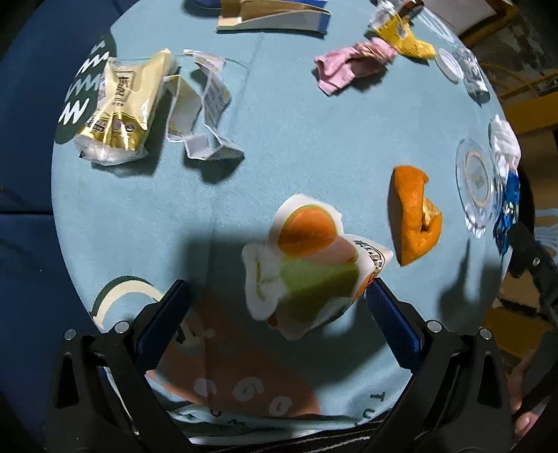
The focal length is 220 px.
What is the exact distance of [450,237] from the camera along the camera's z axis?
0.400 feet

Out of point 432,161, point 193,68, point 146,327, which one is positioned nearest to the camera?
point 146,327

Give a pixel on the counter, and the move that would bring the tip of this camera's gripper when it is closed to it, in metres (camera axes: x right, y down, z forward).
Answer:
(307, 146), offset (0.015, -0.075, -0.024)

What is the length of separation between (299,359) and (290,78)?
0.164 meters

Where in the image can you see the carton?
(307, 265)

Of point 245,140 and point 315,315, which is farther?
point 245,140

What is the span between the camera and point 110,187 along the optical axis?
0.301ft

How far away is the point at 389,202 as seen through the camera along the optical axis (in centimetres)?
11.3

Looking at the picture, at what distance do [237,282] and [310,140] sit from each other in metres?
0.081

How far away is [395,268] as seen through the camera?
0.115m

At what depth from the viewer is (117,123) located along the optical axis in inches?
2.76

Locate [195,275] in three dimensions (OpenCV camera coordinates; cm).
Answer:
(-4.2, 2.6, 10.0)

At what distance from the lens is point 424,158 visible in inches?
4.61

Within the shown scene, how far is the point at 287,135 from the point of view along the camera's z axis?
0.343ft

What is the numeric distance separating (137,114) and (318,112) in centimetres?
9.4

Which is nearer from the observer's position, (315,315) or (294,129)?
(315,315)

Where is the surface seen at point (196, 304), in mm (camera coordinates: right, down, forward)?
(-43, 41, 100)

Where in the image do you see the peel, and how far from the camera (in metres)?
(414,216), 0.098 metres

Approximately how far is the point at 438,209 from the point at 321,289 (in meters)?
0.109

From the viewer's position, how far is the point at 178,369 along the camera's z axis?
0.099 meters
